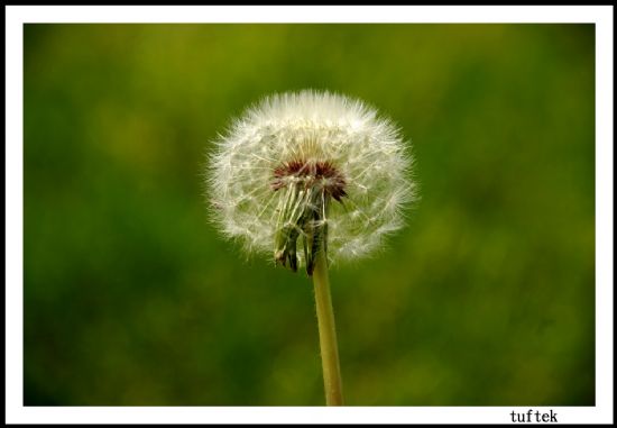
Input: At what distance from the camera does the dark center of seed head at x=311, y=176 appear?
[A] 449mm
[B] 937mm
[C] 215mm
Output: [C]
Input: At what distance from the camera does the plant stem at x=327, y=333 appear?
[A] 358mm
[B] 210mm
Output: [B]
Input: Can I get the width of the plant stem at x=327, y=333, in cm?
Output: 0.3cm
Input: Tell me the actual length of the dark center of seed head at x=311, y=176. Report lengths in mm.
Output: 16mm
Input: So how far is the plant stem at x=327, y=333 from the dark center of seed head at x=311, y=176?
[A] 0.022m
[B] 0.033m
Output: [B]
